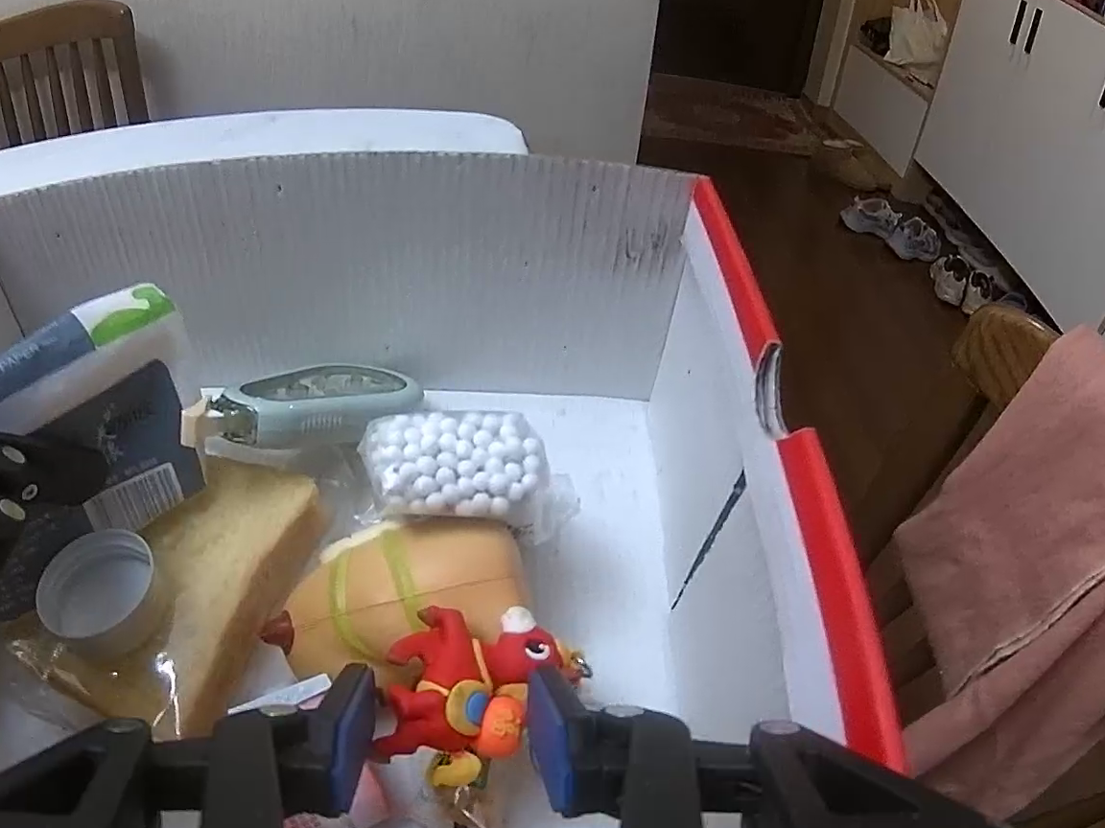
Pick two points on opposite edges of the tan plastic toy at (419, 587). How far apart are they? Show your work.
Physical size ≈ 7.3 cm
Endpoints: (279, 645), (516, 547)
Apparent size = sqrt((516 - 279)^2 + (645 - 547)^2) = 256 px
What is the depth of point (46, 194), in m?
0.214
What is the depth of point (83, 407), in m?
0.184
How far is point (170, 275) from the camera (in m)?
0.246
